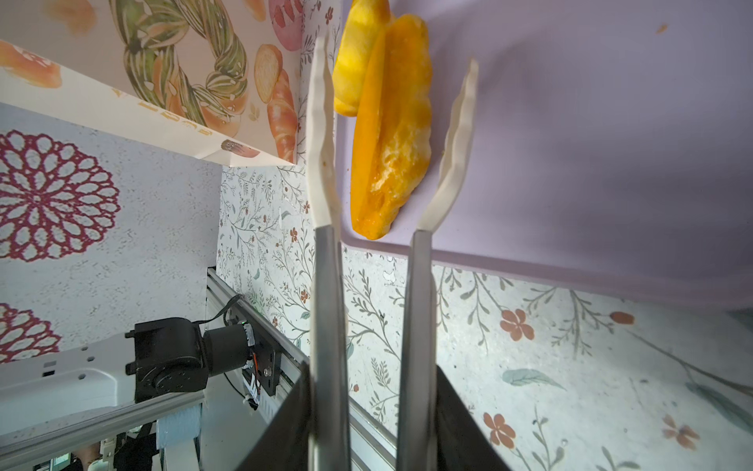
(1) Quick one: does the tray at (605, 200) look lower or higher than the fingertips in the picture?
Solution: Higher.
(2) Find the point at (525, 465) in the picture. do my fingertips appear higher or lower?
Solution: Higher.
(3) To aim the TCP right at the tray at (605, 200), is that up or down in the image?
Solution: Up.
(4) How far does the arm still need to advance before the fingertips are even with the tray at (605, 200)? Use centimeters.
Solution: About 5.7 centimetres.
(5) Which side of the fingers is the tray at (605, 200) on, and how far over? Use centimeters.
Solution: Right by 11.4 centimetres.
